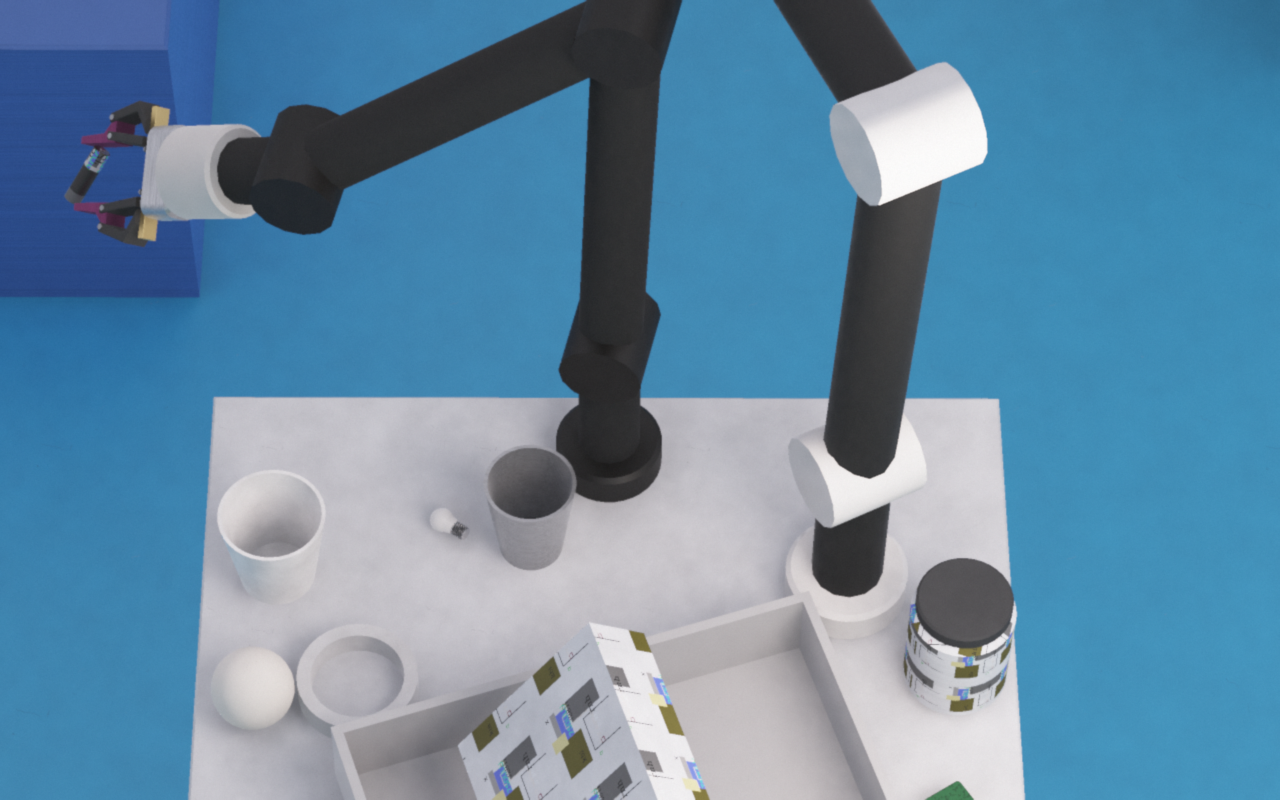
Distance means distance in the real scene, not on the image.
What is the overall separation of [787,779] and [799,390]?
1.259m

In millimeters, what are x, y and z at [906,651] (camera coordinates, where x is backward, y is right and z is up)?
(-3372, 214, -202)

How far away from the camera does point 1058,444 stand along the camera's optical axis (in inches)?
178.42

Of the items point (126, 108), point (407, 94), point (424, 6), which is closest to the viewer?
point (407, 94)

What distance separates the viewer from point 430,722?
3.319m

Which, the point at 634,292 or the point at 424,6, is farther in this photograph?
the point at 424,6

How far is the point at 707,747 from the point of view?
336.6 centimetres

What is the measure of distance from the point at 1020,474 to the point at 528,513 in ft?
3.748

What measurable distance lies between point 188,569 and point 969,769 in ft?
4.285

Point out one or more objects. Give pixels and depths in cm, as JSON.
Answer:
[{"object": "battery", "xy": [87, 174], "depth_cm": 335.3}]

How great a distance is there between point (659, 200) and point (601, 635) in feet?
5.183

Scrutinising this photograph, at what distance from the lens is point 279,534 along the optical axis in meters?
3.463

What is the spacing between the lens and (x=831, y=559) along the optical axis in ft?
11.064

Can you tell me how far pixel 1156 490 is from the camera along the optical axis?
177.15 inches

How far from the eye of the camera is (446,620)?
11.267 ft

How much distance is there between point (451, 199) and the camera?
4710mm

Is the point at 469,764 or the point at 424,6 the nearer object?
the point at 469,764

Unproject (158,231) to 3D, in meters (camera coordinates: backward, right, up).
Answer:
(-4.524, -0.520, 0.182)
